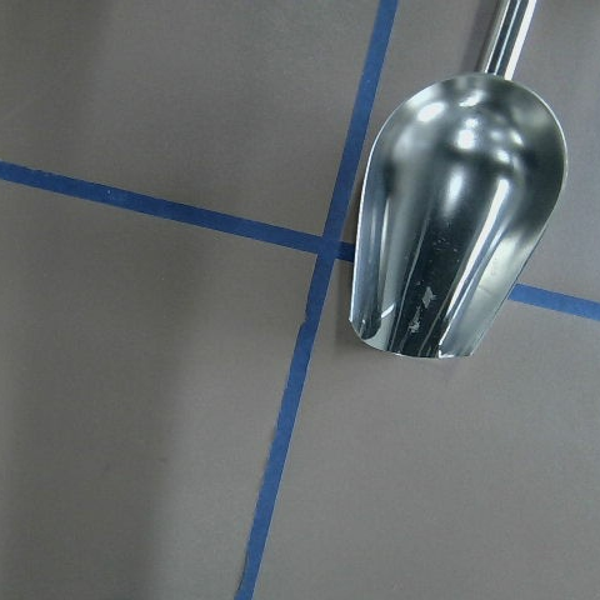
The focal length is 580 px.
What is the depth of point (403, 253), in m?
0.304
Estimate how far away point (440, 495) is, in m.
0.330
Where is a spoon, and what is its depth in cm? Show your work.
Position in the image: (469, 159)
Edges: (376, 139), (549, 215)
Apparent span = sqrt((549 - 376)**2 + (215 - 139)**2) = 189 px
True span ~ 9.6 cm
Distance from the camera = focal length * true span / apparent span = 580 * 9.6 / 189 = 29.5 cm
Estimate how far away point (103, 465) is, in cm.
32.7
